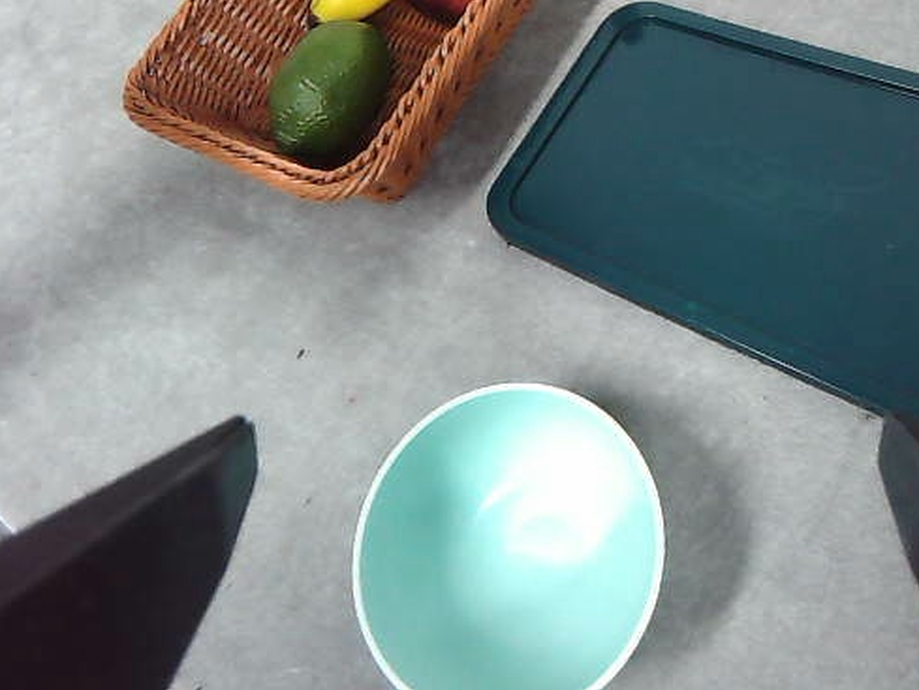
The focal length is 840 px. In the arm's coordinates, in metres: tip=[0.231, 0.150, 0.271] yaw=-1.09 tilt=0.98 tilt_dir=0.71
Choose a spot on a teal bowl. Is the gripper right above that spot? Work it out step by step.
Teal bowl: at (510, 538)
Where the gripper would land: (768, 661)
Error right in the image ≈ -0.104 m
Error up in the image ≈ 0.049 m
Image right, in the arm's axes = (cos(yaw), sin(yaw)) = (cos(-1.09), sin(-1.09)) = (0.462, -0.887)
Image up, in the arm's axes = (-sin(yaw), cos(yaw)) = (0.887, 0.462)
Move = error right × image right + error up × image up = -0.104 × (0.462, -0.887) + 0.049 × (0.887, 0.462) = (-0.005, 0.115) m
Goal = tip + move = (0.231, 0.150) + (-0.005, 0.115) = (0.226, 0.265) m
Distance to move = √((-0.005)² + 0.115²) = 0.115 m
Lined up (within 0.02 m)? 0.115 ≥ 0.02, so no
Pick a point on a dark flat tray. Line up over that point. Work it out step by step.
Dark flat tray: at (816, 213)
Where the gripper would land: (768, 661)
Error right in the image ≈ 0.046 m
Error up in the image ≈ 0.186 m
Image right, in the arm's axes = (cos(yaw), sin(yaw)) = (cos(-1.09), sin(-1.09)) = (0.462, -0.887)
Image up, in the arm's axes = (-sin(yaw), cos(yaw)) = (0.887, 0.462)
Move = error right × image right + error up × image up = 0.046 × (0.462, -0.887) + 0.186 × (0.887, 0.462) = (0.186, 0.045) m
Goal = tip + move = (0.231, 0.150) + (0.186, 0.045) = (0.417, 0.195) m
Distance to move = √(0.186² + 0.045²) = 0.191 m
Lined up before the move (within 0.02 m)? 0.191 ≥ 0.02, so no
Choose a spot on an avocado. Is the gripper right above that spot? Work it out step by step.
Avocado: at (329, 85)
Where the gripper would land: (768, 661)
Error right in the image ≈ -0.187 m
Error up in the image ≈ 0.267 m
Image right, in the arm's axes = (cos(yaw), sin(yaw)) = (cos(-1.09), sin(-1.09)) = (0.462, -0.887)
Image up, in the arm's axes = (-sin(yaw), cos(yaw)) = (0.887, 0.462)
Move = error right × image right + error up × image up = -0.187 × (0.462, -0.887) + 0.267 × (0.887, 0.462) = (0.150, 0.289) m
Goal = tip + move = (0.231, 0.150) + (0.150, 0.289) = (0.381, 0.439) m
Distance to move = √(0.150² + 0.289²) = 0.326 m
Lined up (within 0.02 m)? 0.326 ≥ 0.02, so no
